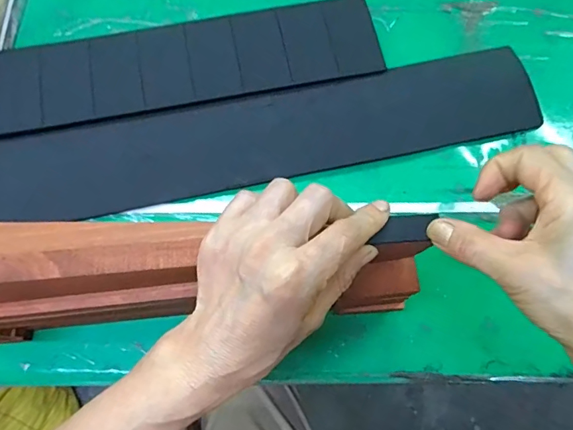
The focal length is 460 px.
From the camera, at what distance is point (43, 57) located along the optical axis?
470mm

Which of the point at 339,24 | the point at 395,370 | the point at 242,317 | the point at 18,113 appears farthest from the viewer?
the point at 339,24

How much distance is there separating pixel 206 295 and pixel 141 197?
236 mm

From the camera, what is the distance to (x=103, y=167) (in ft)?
1.439

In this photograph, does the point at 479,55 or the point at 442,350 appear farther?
the point at 479,55

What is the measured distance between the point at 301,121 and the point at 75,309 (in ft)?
0.913

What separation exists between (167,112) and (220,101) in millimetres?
55

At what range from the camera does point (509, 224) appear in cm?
25.5

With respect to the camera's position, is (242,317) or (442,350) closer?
(242,317)

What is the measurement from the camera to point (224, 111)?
46.0cm

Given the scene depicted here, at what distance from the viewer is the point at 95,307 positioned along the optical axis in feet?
0.988

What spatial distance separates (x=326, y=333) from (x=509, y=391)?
812 millimetres

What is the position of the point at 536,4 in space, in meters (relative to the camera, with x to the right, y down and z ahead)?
(0.280, -0.235, 0.512)

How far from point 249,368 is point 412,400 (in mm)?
903

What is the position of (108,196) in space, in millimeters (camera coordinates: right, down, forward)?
(-170, -18, 435)

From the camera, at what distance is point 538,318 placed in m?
0.208

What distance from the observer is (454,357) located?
387 mm

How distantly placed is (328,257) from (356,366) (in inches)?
8.06

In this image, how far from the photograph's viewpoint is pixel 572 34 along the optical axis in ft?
1.640

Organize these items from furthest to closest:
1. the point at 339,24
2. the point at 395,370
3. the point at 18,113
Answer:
the point at 339,24
the point at 18,113
the point at 395,370

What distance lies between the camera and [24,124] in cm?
43.9

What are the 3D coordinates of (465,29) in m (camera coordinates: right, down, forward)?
(0.195, -0.202, 0.499)
